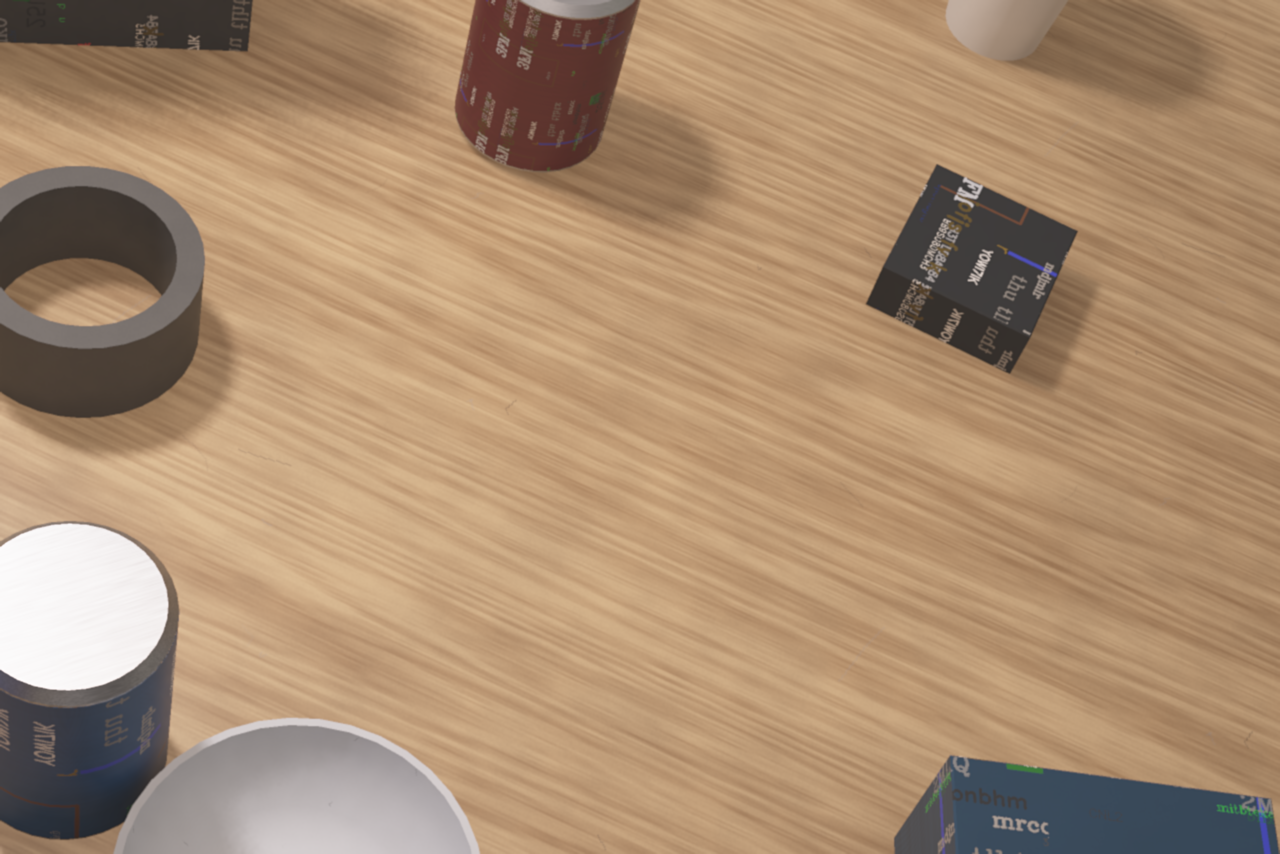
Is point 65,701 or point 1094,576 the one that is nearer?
point 65,701

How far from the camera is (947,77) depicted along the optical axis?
3.858 feet

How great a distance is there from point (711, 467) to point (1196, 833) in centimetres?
26.9

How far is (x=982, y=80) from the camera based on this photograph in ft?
3.872

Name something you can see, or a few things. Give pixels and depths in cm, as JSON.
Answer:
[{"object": "can", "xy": [82, 676], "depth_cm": 74.4}]

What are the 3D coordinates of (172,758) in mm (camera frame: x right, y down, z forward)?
(-180, 127, 854)

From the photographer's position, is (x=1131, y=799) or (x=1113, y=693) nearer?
(x=1131, y=799)

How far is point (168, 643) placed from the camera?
2.499 ft

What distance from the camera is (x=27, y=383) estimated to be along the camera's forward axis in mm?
921

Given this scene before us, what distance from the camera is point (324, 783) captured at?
844 mm

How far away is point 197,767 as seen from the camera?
0.822m

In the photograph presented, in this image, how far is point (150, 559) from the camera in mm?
776

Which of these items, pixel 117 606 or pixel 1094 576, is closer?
pixel 117 606

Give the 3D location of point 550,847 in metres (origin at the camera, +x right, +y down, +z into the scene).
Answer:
(-0.035, 0.164, 0.865)

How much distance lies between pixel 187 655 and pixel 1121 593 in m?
0.412

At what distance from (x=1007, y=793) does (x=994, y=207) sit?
1.145 feet

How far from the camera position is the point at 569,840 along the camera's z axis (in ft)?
2.849

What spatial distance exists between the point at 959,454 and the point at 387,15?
0.362 metres
